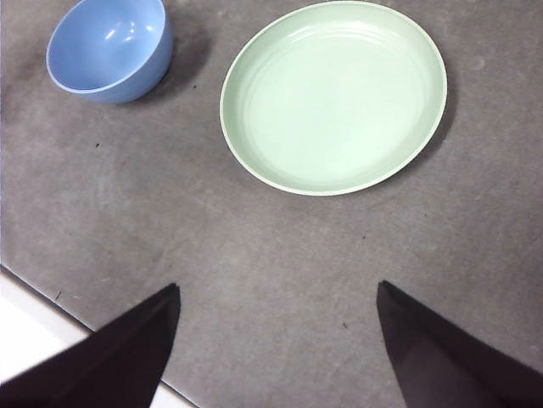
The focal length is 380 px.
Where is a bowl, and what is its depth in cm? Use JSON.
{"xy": [111, 48], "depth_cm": 44.9}
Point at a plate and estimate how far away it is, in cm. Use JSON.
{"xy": [333, 95], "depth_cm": 36.5}
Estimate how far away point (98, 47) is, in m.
0.443
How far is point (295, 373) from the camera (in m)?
0.292
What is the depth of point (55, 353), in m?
0.340
